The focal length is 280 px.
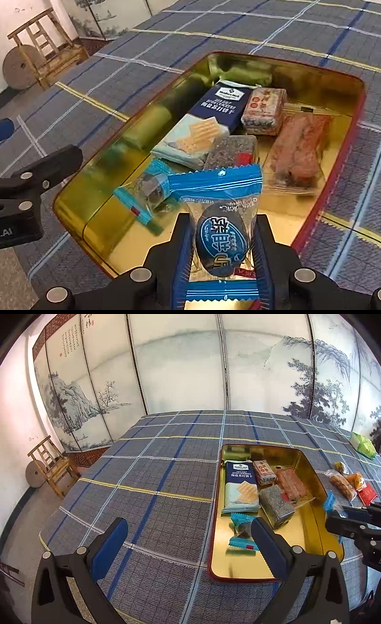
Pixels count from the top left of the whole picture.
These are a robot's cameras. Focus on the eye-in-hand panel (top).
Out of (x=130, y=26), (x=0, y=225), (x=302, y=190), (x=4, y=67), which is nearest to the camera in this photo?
(x=0, y=225)

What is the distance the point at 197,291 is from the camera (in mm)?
109

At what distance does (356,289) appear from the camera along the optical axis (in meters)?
0.143

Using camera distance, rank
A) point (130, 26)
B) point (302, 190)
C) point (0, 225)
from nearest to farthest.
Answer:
point (0, 225)
point (302, 190)
point (130, 26)

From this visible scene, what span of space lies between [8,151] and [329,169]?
468 mm

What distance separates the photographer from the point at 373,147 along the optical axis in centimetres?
21.0

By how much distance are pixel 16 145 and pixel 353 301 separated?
0.493 m

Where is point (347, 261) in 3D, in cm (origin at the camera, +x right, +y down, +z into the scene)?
(10.5, 7.4, 15.8)

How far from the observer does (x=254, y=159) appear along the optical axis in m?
0.218

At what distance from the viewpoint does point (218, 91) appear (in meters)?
0.296

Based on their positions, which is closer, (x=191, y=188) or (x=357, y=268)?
(x=191, y=188)

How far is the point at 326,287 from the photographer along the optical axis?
6.6cm

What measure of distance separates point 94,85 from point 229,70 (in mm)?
258

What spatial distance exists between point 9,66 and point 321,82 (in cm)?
298.3

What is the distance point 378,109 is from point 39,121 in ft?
1.633

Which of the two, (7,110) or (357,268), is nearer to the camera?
(357,268)

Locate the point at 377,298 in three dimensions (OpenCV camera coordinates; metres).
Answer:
(0.052, 0.041, 0.058)

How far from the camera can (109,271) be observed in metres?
0.158

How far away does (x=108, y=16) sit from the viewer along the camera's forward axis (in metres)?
1.508

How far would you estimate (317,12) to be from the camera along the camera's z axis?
1.405ft

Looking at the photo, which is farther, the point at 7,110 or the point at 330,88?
the point at 7,110

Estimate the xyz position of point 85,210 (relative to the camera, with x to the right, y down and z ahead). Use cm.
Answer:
(-9.8, 5.1, 24.1)

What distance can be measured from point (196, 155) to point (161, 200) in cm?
5.0
